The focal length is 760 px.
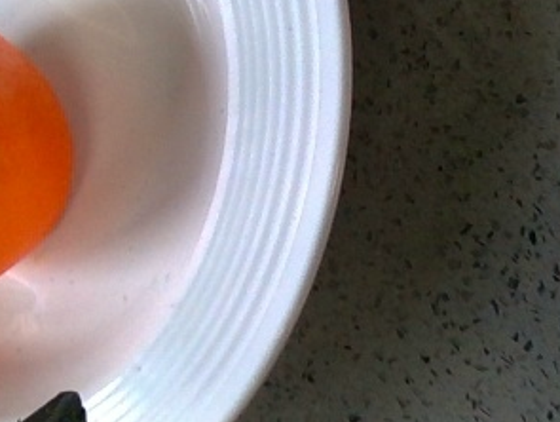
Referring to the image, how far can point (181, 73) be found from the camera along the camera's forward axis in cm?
20.5

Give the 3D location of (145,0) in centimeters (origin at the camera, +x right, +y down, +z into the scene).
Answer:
(-3.6, -5.7, 21.2)

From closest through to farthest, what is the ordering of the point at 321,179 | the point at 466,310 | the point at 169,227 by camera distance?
the point at 321,179 → the point at 466,310 → the point at 169,227

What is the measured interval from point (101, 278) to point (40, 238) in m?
0.019

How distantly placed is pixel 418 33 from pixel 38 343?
0.432ft

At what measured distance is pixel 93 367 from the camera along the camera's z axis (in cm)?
19.5

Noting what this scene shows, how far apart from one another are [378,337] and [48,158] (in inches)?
3.83

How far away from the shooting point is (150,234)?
20.6 cm

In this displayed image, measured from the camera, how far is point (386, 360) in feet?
0.593

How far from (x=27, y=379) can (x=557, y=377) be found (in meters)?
0.138

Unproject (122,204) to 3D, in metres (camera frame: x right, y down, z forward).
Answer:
(-0.043, -0.002, 0.211)

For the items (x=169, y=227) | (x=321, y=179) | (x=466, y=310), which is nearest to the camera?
(x=321, y=179)

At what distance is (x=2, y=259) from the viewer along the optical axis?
0.198 m

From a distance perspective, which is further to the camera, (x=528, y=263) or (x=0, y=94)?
(x=0, y=94)

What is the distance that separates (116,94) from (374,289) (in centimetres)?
9.1

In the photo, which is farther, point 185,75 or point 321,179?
point 185,75

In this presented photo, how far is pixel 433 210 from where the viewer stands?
17.8cm

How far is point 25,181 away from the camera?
19.5 cm

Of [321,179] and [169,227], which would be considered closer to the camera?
[321,179]

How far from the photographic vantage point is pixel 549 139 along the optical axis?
168 mm

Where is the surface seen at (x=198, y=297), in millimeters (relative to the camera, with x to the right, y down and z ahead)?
(-18, 19, 169)

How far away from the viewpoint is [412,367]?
17.8cm

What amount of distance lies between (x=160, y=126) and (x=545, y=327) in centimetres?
11.2
